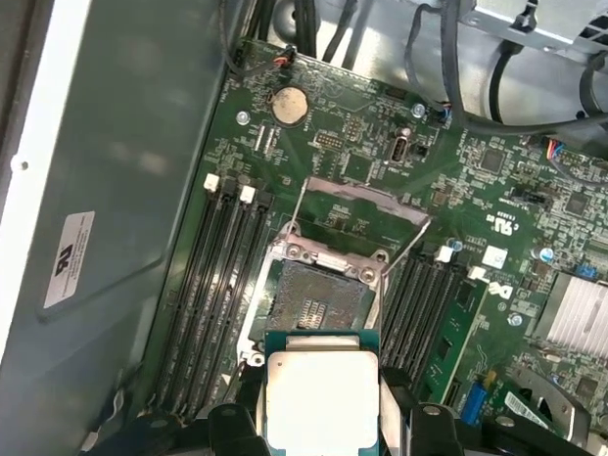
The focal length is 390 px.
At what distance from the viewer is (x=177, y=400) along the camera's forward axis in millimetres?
240

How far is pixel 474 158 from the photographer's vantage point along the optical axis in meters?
0.231

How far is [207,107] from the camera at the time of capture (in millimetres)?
217

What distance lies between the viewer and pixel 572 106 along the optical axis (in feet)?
0.793

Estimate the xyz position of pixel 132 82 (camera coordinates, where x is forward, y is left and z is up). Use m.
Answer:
(0.122, 0.054, 0.046)

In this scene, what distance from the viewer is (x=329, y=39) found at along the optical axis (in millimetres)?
237

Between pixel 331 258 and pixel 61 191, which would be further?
pixel 331 258

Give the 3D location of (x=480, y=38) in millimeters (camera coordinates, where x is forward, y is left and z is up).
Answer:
(236, -107, 115)

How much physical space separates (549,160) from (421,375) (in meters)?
0.146

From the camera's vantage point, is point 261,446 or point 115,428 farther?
point 115,428

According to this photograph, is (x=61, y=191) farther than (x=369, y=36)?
No

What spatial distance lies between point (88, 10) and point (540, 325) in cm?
26.9

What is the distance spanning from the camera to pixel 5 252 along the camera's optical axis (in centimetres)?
8.1

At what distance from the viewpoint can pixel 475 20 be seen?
150 mm

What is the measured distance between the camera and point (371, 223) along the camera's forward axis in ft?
0.766

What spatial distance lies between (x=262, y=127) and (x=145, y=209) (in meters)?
0.087

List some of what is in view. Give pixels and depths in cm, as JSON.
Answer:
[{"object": "open socket", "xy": [321, 297], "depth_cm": 23.4}, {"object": "cpu", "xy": [321, 396], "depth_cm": 14.8}]

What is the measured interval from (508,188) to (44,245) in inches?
9.22
